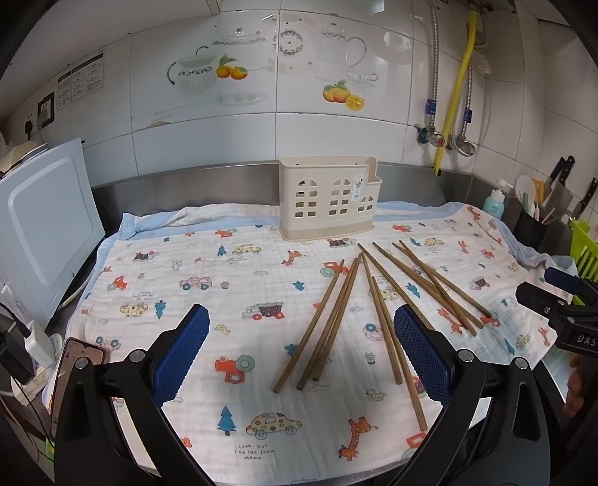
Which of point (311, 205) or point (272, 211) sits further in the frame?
point (272, 211)

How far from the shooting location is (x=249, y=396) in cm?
19.0

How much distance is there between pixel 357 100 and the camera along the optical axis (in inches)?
17.38

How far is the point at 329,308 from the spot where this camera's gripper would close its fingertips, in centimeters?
17.8

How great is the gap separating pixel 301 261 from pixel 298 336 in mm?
142

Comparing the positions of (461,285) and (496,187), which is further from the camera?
(496,187)

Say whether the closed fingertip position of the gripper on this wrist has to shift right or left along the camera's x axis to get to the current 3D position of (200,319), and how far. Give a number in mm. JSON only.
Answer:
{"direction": "left", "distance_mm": 48}

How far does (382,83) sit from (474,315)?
0.515 metres

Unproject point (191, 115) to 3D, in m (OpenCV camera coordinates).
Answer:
(-0.231, -0.264, 0.388)

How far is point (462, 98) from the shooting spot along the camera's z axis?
0.428 m

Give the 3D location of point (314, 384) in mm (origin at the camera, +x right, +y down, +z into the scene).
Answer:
(13, 148, 206)

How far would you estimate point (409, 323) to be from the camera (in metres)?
0.093

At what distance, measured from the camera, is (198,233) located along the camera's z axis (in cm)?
43.0

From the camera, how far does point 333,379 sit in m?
0.212

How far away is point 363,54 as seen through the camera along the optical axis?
0.377m

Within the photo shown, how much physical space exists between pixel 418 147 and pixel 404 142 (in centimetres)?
5.2

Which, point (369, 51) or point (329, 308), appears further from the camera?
point (369, 51)

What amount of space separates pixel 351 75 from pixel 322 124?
0.460 feet

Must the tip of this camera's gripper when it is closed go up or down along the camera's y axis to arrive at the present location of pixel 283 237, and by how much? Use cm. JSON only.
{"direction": "up", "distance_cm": 4.3}

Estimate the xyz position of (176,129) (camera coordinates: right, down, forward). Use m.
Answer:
(-0.267, -0.239, 0.396)

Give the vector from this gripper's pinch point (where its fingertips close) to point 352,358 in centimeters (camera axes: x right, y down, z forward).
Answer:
(5.8, 9.8, 10.4)

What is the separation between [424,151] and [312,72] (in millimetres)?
370

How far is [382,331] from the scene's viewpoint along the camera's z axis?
0.867 feet

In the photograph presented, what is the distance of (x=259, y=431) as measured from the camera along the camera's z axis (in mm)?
158

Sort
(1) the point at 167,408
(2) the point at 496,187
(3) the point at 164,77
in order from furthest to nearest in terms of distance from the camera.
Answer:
1. (2) the point at 496,187
2. (3) the point at 164,77
3. (1) the point at 167,408

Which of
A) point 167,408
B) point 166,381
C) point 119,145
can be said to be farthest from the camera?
point 119,145

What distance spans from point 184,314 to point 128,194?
1.159ft
